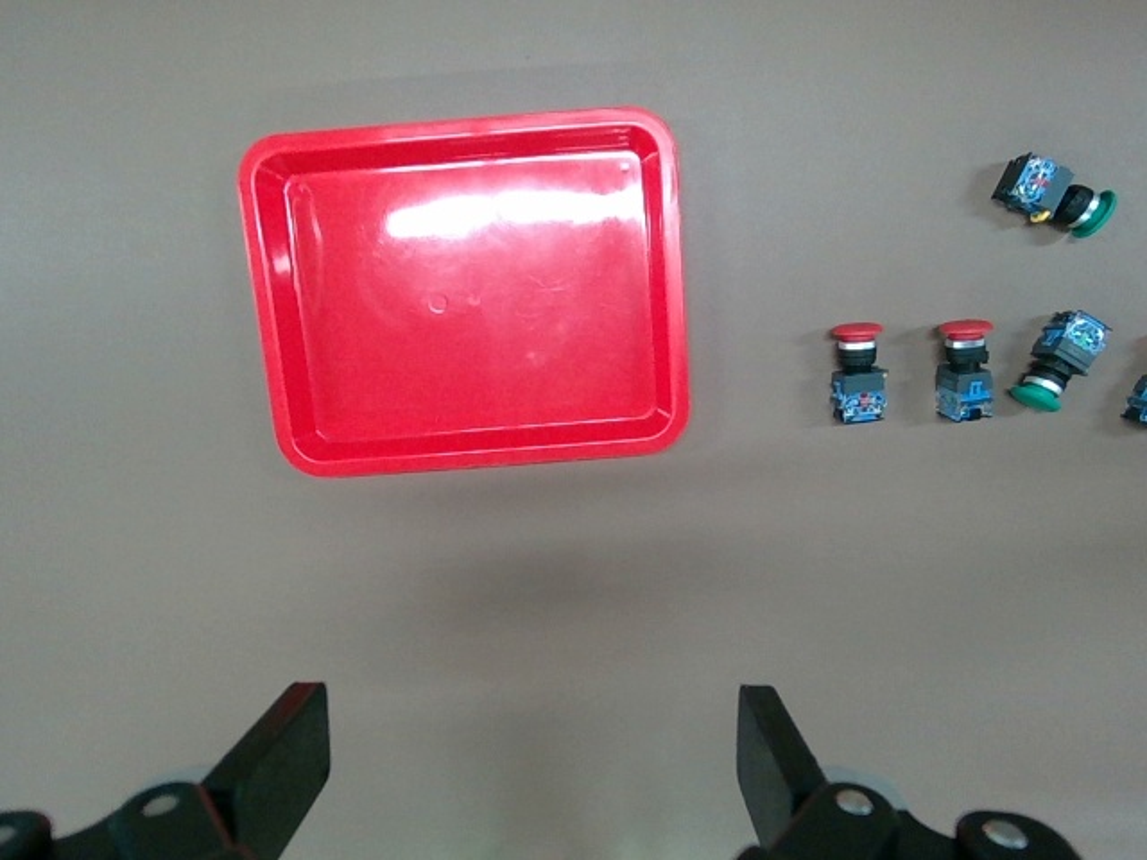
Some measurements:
| lens-to-red tray distance (inches) | 22.1 |
| the red tray span across (inches) | 13.0 |
